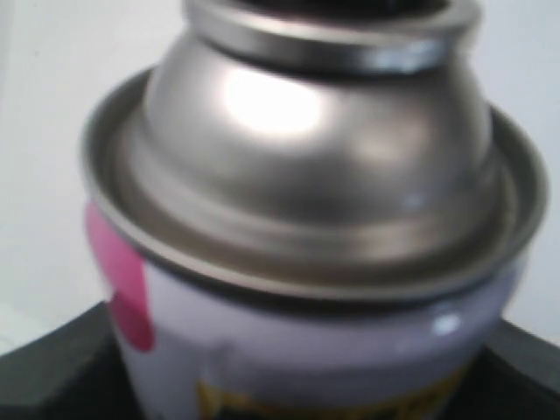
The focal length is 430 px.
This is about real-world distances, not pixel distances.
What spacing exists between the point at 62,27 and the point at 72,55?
0.017 m

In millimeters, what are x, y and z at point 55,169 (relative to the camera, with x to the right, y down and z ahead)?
(-141, -14, 275)

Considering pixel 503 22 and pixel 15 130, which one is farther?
pixel 15 130

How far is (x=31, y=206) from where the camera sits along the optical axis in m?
0.287

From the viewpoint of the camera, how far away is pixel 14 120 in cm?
28.1

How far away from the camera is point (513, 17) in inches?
7.42

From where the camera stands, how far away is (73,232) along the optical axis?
10.94 inches

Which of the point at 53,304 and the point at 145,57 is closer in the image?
the point at 145,57

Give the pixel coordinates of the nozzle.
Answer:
(349, 6)

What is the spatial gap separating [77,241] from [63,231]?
1.2cm

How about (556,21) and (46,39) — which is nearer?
(556,21)

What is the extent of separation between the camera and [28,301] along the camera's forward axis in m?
0.299

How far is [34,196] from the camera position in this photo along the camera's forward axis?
28.5cm

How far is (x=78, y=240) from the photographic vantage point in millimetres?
277

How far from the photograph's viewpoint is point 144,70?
242 mm

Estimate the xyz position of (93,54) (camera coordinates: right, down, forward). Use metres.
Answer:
(-0.108, -0.079, 0.253)

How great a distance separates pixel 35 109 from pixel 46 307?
0.131 meters

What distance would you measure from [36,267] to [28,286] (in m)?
0.017
